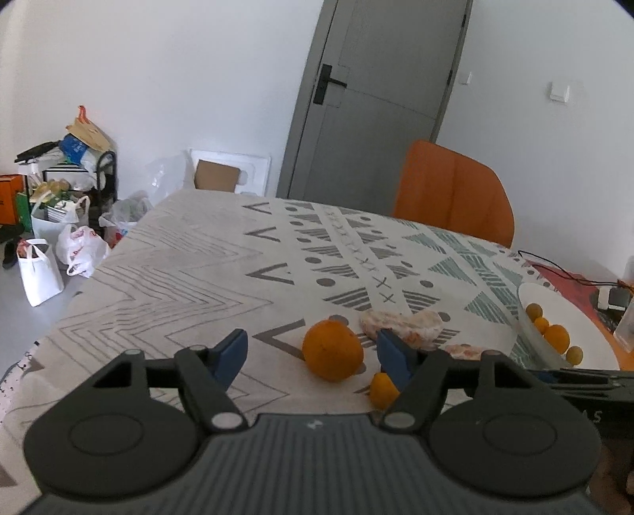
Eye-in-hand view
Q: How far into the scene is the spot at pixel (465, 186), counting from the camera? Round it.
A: Looking through the camera, the spot at pixel (465, 186) is about 0.80 metres away.
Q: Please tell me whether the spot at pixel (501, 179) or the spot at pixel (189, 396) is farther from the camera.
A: Checking the spot at pixel (501, 179) against the spot at pixel (189, 396), the farther from the camera turns out to be the spot at pixel (501, 179).
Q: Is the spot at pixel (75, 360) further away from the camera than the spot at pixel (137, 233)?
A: nope
